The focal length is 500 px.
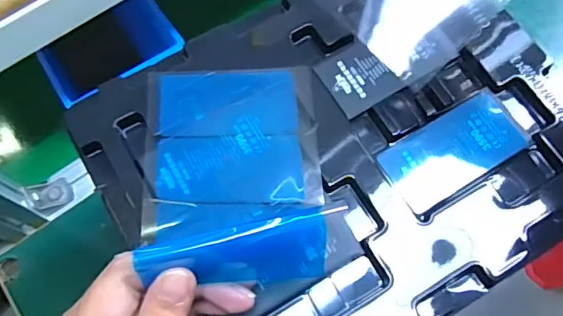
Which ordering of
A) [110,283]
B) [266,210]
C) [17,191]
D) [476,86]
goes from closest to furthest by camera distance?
1. [110,283]
2. [266,210]
3. [476,86]
4. [17,191]

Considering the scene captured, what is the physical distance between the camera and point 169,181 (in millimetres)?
296

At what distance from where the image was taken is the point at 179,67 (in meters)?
0.315

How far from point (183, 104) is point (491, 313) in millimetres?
1234

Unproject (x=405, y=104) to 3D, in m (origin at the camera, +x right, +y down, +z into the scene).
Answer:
(0.078, -0.034, 0.318)

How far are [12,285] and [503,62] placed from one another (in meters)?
0.494

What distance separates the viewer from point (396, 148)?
0.307 m

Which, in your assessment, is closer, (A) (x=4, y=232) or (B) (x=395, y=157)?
(B) (x=395, y=157)

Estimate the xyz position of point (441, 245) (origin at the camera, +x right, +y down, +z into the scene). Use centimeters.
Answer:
(8.9, 4.9, 28.0)

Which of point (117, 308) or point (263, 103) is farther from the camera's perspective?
point (263, 103)

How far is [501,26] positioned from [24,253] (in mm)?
487

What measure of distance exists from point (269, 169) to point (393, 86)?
98 millimetres

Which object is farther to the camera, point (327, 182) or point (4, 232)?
point (4, 232)

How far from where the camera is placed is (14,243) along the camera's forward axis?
1.692 feet

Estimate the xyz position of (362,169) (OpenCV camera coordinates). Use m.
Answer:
(0.048, 0.007, 0.301)

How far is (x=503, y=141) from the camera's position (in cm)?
30.5

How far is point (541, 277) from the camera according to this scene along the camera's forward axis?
1.242 metres

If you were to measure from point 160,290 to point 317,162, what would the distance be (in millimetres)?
122

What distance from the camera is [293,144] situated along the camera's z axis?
302 millimetres

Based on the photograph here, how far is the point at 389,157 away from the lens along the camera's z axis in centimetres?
30.5

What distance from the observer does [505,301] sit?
1287 millimetres

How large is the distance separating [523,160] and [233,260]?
19.9 cm

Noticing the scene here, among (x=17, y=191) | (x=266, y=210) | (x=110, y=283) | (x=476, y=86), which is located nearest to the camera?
(x=110, y=283)
